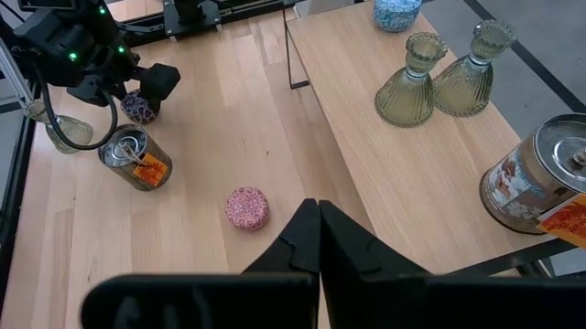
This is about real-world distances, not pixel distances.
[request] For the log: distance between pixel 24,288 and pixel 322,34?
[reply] 22.9 in.
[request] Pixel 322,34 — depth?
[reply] 17.0 in.
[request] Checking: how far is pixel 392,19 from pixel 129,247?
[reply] 20.1 in.
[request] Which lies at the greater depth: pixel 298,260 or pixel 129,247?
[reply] Pixel 129,247.
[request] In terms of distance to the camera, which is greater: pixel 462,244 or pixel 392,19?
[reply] Pixel 392,19.
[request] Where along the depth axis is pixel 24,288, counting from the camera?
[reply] 17.3 in.
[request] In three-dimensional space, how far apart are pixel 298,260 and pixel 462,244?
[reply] 10.9 in.
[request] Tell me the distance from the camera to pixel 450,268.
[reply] 10.6 in.
